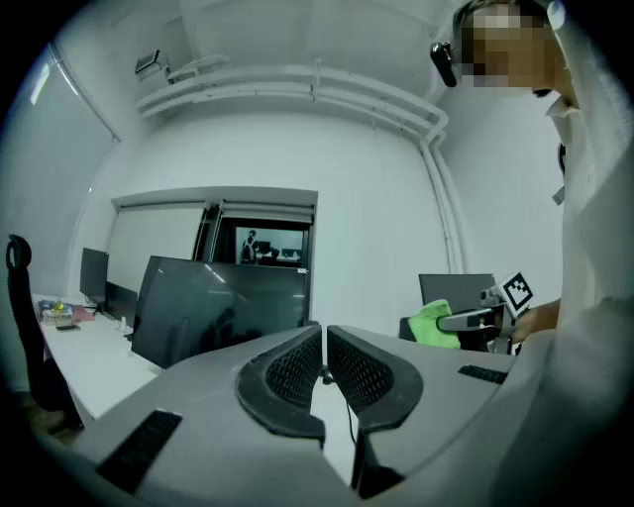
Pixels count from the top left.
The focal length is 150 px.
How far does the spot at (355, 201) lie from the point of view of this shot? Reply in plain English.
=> The photo places the spot at (355, 201) at a depth of 38.2in.
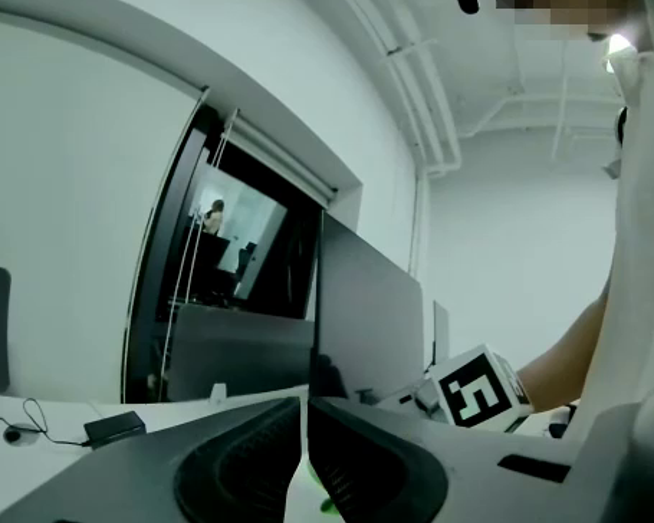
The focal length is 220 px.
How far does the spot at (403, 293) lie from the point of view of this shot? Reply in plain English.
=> The photo places the spot at (403, 293) at a depth of 24.8in.
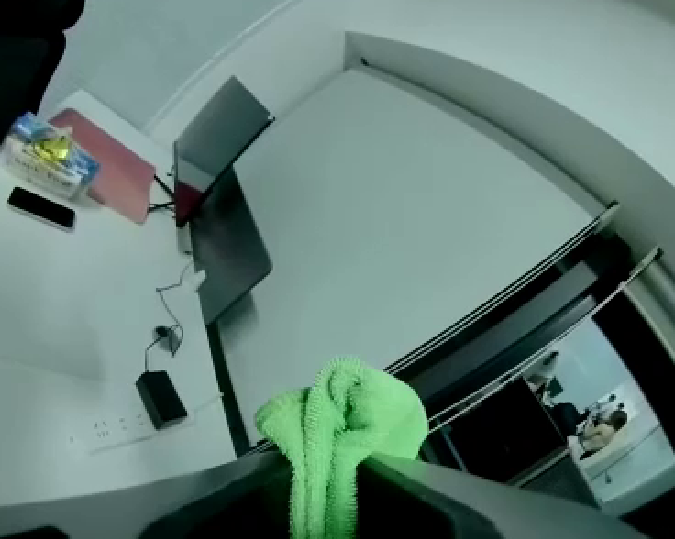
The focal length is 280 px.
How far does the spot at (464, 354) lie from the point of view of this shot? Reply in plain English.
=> The photo places the spot at (464, 354) at a depth of 24.2in.
